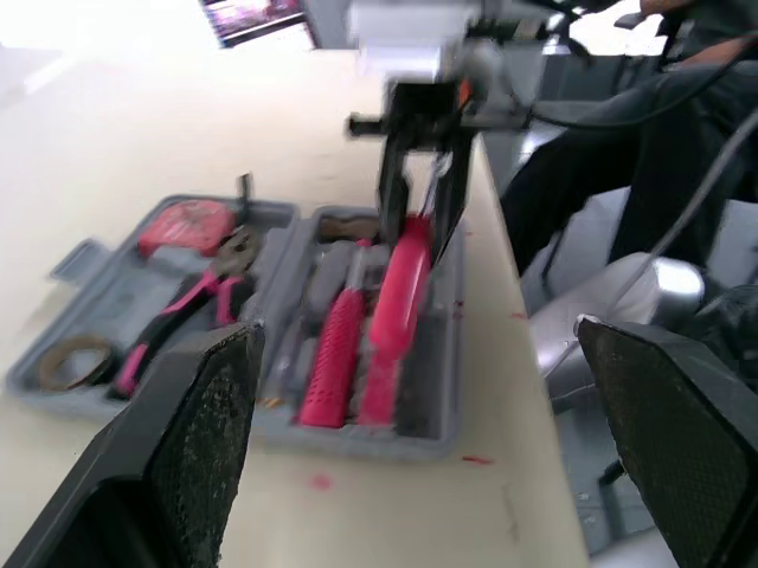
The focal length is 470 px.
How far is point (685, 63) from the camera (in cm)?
95.7
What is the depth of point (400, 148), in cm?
24.4
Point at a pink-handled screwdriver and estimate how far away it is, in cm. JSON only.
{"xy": [325, 407], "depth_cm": 23.4}
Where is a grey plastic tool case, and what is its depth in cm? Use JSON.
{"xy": [124, 286], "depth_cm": 31.5}
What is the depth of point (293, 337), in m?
0.273
